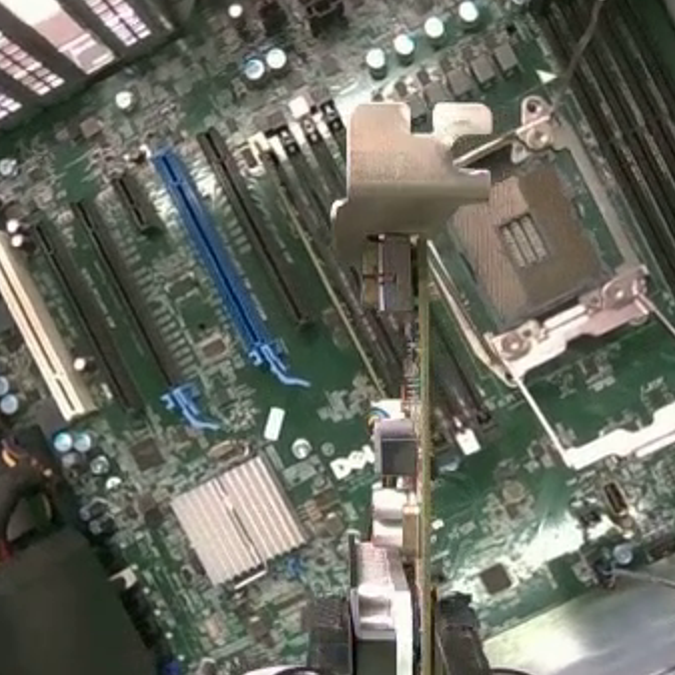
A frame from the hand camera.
What's the actual width across the heatsink located at (237, 519)? Give it in inches. Round it.
Answer: I'd put it at 2 inches.
What's the distance from my viewpoint to the motherboard located at (167, 309)? Give it in inches. Round it.
Answer: Close to 13 inches.
distance camera the heatsink located at (237, 519)
Give it in inches. Round it.
Answer: That's 13 inches.
